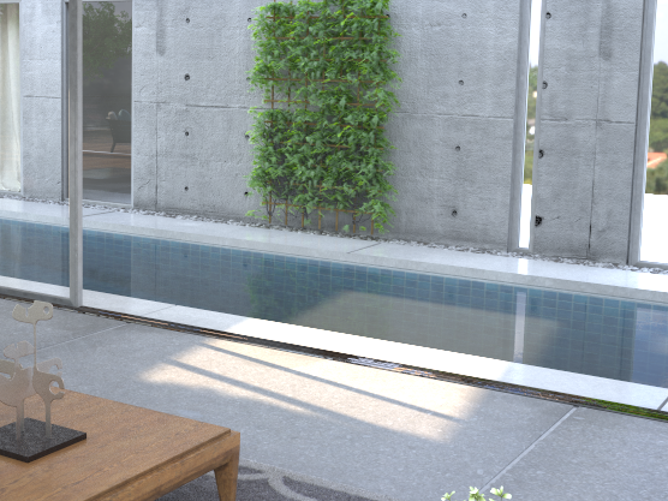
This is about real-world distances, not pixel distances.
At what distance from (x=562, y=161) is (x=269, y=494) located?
6.25m

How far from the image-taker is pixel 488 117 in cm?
1010

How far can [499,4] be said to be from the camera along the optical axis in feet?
32.5

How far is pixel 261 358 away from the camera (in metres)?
6.30

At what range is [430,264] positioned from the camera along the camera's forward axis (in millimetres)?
9508

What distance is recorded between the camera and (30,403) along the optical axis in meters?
4.23

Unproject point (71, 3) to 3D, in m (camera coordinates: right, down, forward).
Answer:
(-1.77, -1.67, 7.04)

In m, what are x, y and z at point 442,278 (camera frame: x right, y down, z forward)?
(0.92, 0.23, 9.23)

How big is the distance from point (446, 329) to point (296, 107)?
4346mm

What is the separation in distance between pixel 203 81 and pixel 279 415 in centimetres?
693

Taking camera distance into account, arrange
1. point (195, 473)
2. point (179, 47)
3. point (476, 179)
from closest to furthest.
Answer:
1. point (195, 473)
2. point (476, 179)
3. point (179, 47)

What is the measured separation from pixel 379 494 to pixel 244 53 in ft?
25.1

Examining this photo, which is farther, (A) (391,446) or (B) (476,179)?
(B) (476,179)

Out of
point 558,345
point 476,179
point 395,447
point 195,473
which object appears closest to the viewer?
point 195,473

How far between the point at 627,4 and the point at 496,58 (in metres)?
1.25

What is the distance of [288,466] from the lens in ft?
15.2

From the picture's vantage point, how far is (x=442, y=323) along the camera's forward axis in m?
7.59

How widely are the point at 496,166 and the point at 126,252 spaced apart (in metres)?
3.58

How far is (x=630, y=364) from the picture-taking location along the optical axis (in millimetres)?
6715

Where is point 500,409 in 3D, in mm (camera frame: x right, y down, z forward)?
(843, 805, 5547)

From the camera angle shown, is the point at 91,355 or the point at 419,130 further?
the point at 419,130

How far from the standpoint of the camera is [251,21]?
11.2 metres

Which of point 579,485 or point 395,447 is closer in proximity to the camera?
point 579,485
